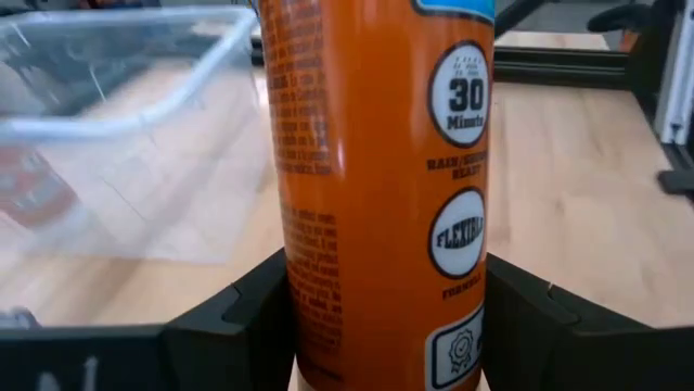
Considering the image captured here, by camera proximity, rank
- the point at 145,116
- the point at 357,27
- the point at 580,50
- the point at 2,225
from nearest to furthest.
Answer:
the point at 357,27 → the point at 145,116 → the point at 2,225 → the point at 580,50

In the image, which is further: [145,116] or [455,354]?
[145,116]

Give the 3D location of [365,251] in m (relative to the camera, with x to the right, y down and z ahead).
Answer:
(0.003, 0.010, 0.065)

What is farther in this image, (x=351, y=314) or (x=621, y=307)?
(x=621, y=307)

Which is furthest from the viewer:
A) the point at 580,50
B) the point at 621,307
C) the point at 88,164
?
the point at 580,50

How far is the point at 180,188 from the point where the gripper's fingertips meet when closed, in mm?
186

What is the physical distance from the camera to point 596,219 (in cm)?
30.8

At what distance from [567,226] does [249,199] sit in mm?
295

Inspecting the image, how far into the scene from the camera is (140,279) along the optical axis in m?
0.292

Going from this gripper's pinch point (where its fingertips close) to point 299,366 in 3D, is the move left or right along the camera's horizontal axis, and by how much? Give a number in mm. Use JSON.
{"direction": "left", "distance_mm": 22}

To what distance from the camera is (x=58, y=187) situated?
23.8 centimetres

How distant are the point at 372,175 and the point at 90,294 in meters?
0.320

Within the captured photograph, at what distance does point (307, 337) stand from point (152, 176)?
0.192 metres

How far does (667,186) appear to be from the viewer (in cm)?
32.3

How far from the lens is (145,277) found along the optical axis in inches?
11.56

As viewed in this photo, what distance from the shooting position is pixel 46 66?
0.356 metres

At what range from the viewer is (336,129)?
0.062 meters

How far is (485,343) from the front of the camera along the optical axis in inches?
3.32

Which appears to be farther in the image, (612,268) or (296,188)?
(612,268)

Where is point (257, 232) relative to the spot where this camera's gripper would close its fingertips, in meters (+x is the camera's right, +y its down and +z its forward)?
(-0.094, 0.012, 0.211)

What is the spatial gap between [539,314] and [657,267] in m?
0.293

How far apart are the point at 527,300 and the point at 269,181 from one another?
330 millimetres

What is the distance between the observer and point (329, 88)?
0.200 ft

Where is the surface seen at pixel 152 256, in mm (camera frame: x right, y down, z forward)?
(-173, 51, 306)

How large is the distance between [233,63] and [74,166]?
0.127 metres

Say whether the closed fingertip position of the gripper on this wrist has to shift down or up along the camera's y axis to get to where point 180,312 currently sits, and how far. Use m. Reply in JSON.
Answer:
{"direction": "down", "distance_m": 0.068}

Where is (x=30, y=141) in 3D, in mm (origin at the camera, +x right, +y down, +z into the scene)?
(-181, -32, 197)
